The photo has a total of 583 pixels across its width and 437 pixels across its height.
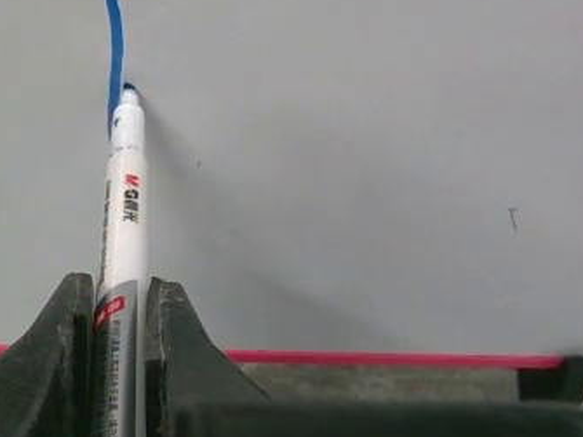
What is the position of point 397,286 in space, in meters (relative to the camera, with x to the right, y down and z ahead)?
(0.034, 0.023, 0.264)

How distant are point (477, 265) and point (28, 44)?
0.533 ft

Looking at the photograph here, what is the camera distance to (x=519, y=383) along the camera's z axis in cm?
33.1

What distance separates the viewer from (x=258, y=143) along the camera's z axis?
0.715 feet

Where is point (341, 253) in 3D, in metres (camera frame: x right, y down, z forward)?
(0.015, 0.011, 0.250)

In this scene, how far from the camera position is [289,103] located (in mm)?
212

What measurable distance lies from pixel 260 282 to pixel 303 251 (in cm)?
1.8

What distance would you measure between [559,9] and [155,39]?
0.348ft

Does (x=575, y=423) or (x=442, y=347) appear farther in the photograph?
(x=442, y=347)

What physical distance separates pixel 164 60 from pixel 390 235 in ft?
0.316

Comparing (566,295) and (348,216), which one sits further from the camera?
(566,295)

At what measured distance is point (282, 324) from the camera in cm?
26.5

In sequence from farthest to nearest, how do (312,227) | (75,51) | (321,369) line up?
(321,369) → (312,227) → (75,51)

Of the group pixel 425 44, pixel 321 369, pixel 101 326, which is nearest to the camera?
pixel 101 326

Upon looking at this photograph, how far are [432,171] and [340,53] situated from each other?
0.170 feet

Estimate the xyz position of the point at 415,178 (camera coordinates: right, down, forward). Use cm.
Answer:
(3.6, -1.2, 23.8)

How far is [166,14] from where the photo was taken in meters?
0.188

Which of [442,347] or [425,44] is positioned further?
[442,347]

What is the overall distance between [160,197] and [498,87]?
0.329 feet

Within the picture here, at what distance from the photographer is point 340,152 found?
22.6cm

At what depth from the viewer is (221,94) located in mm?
206

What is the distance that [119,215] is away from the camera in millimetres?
152

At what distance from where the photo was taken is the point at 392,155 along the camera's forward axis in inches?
9.08
